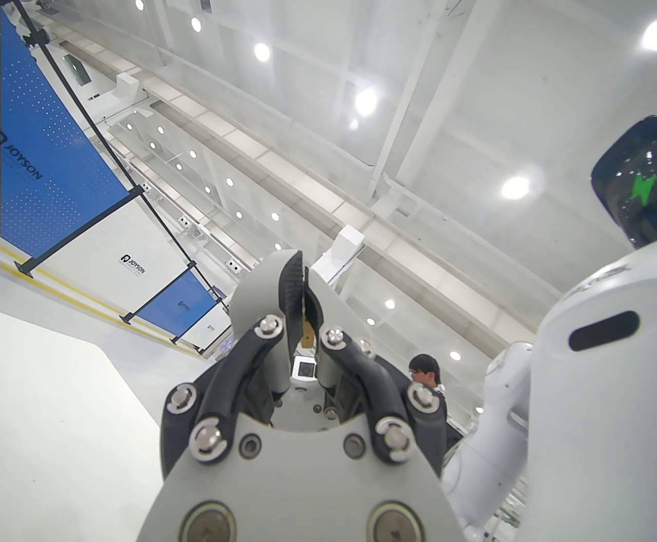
[INFO] the spot at pixel 279,160 camera depth: 5.50 m
[INFO] excess range of the spot at pixel 484,234 relative to the spot at pixel 577,183: 1.24 m
[INFO] the spot at pixel 279,160 ↔ the spot at pixel 364,351 distance: 6.04 m
